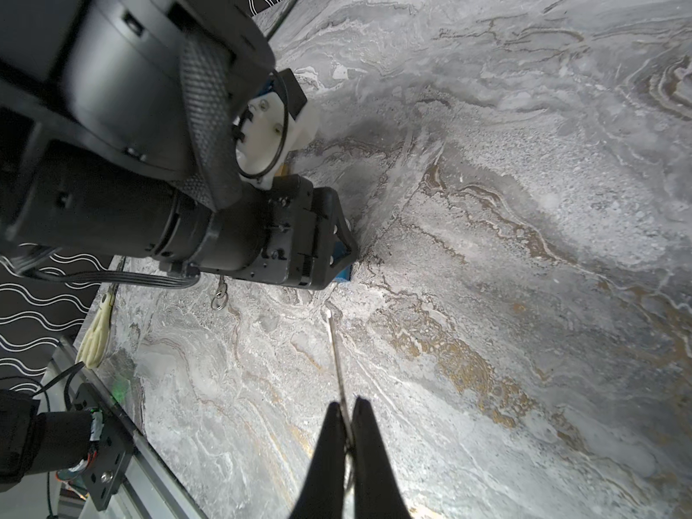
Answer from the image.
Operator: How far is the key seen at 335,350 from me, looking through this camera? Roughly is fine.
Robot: 25 cm
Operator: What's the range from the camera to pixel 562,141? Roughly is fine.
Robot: 21 cm
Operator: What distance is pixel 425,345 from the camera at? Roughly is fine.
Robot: 22 cm
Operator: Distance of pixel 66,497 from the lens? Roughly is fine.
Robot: 40 cm
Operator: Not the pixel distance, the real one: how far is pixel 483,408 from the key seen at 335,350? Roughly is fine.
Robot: 12 cm
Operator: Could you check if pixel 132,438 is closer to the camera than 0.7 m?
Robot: Yes
